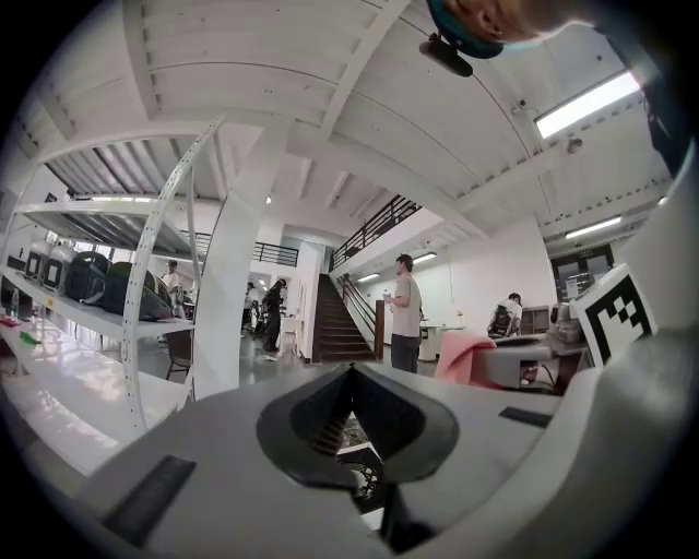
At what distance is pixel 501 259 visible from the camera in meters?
2.226

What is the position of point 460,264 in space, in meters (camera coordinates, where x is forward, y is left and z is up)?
(2.944, -2.248, 0.287)

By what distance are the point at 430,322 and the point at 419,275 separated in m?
1.175

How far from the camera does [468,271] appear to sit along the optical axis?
2786 mm

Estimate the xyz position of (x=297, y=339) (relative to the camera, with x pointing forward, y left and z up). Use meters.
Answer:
(3.255, 1.084, -1.269)

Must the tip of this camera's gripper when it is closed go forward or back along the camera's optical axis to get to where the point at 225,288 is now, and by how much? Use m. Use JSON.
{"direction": "forward", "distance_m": 0.678}

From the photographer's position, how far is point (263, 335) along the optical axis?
3.235 metres

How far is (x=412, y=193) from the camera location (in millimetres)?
1769

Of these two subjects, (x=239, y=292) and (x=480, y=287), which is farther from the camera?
(x=480, y=287)

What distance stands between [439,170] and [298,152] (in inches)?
62.75

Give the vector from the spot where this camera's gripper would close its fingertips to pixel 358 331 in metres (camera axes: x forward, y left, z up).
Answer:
(3.822, -0.229, -1.244)

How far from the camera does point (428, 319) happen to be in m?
3.384

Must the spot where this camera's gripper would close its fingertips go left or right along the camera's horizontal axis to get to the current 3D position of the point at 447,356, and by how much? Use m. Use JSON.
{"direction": "right", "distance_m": 0.083}

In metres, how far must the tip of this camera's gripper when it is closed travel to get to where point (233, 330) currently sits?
1.028

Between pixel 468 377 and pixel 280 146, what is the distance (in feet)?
5.522

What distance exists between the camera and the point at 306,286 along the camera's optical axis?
3375 millimetres

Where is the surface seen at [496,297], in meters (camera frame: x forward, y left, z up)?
(2.235, -2.506, -0.318)

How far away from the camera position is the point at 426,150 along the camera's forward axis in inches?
54.30

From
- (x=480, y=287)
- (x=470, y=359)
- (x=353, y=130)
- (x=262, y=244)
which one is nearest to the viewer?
(x=470, y=359)

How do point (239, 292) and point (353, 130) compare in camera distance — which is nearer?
point (239, 292)

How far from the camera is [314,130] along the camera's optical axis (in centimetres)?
124.0

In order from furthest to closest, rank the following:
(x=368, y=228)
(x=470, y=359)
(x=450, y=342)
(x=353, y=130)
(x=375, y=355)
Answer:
1. (x=368, y=228)
2. (x=375, y=355)
3. (x=353, y=130)
4. (x=450, y=342)
5. (x=470, y=359)

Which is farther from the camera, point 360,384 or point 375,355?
point 375,355

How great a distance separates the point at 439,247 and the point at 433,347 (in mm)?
2197

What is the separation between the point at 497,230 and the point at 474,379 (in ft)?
11.530

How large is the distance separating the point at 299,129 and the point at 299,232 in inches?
217.84

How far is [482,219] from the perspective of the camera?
226.6 cm
